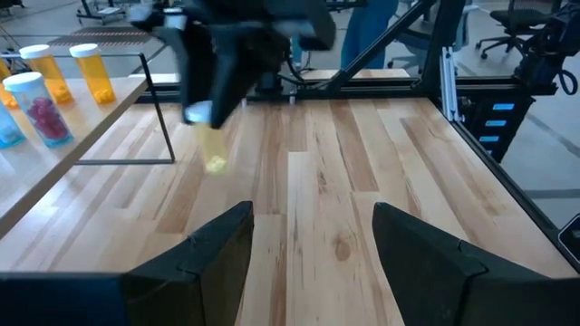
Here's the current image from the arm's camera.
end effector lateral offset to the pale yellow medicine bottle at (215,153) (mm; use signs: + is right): -73
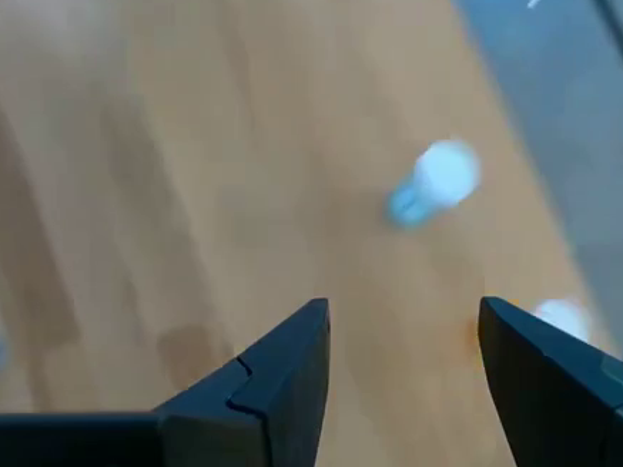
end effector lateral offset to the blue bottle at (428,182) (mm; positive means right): +14
